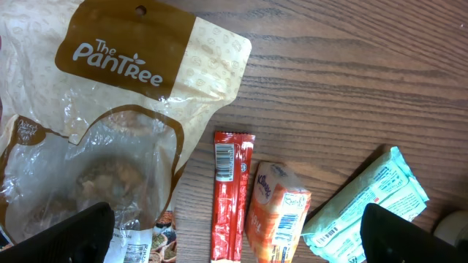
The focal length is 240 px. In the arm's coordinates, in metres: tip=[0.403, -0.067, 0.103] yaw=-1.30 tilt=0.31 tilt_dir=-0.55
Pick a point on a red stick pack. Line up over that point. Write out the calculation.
Red stick pack: at (232, 143)
Spot straight below the gripper: (203, 141)
Gap right in the image ≈ 0.023 m
Gap up in the image ≈ 0.000 m
Image right, in the arm's axes = (cos(yaw), sin(yaw)) = (cos(-1.30), sin(-1.30)) = (0.267, -0.964)
Image up, in the arm's axes = (-sin(yaw), cos(yaw)) = (0.964, 0.267)
Move = gap right × image right + gap up × image up = 0.023 × (0.267, -0.964) + 0.000 × (0.964, 0.267) = (0.006, -0.022) m
Target = tip + move = (0.403, -0.067) + (0.006, -0.022) = (0.409, -0.089) m
Distance to move = √(0.006² + (-0.022)²) = 0.023 m
Lined up before the move (within 0.02 m)? 0.023 ≥ 0.02, so no
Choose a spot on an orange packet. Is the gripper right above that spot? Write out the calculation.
Orange packet: at (280, 201)
Spot straight below the gripper: (203, 141)
Gap right in the image ≈ 0.049 m
Gap up in the image ≈ -0.033 m
Image right, in the arm's axes = (cos(yaw), sin(yaw)) = (cos(-1.30), sin(-1.30)) = (0.267, -0.964)
Image up, in the arm's axes = (-sin(yaw), cos(yaw)) = (0.964, 0.267)
Move = gap right × image right + gap up × image up = 0.049 × (0.267, -0.964) + (-0.033) × (0.964, 0.267) = (-0.019, -0.056) m
Target = tip + move = (0.403, -0.067) + (-0.019, -0.056) = (0.384, -0.123) m
Distance to move = √((-0.019)² + (-0.056)²) = 0.059 m
Lined up (within 0.02 m)? 0.059 ≥ 0.02, so no
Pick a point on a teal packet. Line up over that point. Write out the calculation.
Teal packet: at (385, 186)
Spot straight below the gripper: (203, 141)
Gap right in the image ≈ 0.169 m
Gap up in the image ≈ -0.047 m
Image right, in the arm's axes = (cos(yaw), sin(yaw)) = (cos(-1.30), sin(-1.30)) = (0.267, -0.964)
Image up, in the arm's axes = (-sin(yaw), cos(yaw)) = (0.964, 0.267)
Move = gap right × image right + gap up × image up = 0.169 × (0.267, -0.964) + (-0.047) × (0.964, 0.267) = (0.000, -0.175) m
Target = tip + move = (0.403, -0.067) + (0.000, -0.175) = (0.403, -0.242) m
Distance to move = √(0.000² + (-0.175)²) = 0.175 m
Lined up before the move (within 0.02 m)? 0.175 ≥ 0.02, so no
